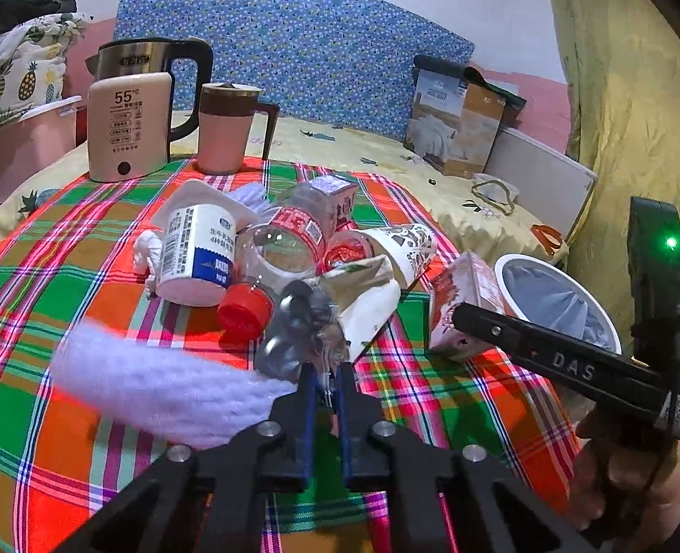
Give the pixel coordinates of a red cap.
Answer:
(243, 313)

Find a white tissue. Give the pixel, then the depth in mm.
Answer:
[158,387], 94 mm

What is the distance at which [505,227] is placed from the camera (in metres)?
0.836

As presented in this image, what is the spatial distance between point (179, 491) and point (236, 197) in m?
0.249

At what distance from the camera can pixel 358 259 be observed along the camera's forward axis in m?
0.253

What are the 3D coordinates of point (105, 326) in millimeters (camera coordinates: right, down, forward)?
(-155, 30, 145)

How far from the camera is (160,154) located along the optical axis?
14.23 inches

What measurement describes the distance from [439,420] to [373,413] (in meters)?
0.100

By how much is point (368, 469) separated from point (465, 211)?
86.3 centimetres

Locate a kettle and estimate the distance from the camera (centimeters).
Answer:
(134, 121), 28.6 centimeters

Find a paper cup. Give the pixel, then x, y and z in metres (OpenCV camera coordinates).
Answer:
[405,249], at (0.058, -0.024, 0.254)

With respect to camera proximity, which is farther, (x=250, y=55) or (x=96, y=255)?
(x=250, y=55)

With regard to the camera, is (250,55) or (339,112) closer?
(250,55)

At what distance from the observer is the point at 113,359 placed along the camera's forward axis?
0.293 feet

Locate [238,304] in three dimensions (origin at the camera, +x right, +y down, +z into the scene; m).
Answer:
(-0.054, 0.014, 0.149)

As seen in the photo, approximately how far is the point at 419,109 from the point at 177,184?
143.4 centimetres

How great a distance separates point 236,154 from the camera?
0.391 metres

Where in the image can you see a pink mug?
[229, 130]

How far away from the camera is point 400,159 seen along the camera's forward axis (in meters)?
1.221

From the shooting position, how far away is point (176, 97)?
1060 mm

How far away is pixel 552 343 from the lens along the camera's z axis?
9.8 centimetres

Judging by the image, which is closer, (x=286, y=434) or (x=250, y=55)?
(x=286, y=434)

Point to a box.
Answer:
(462, 121)
